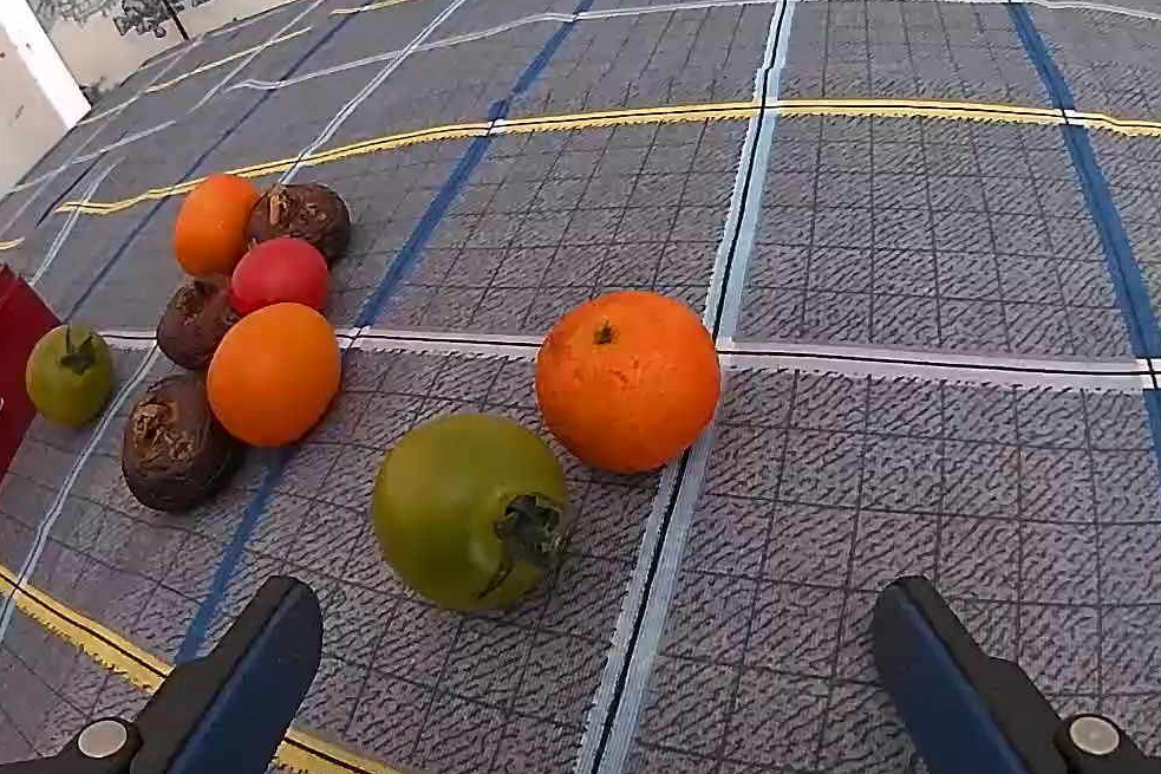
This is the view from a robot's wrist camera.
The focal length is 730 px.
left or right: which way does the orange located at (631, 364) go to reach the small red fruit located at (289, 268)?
left
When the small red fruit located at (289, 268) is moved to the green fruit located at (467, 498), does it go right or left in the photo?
right
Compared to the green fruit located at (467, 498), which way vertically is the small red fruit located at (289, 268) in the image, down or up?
up
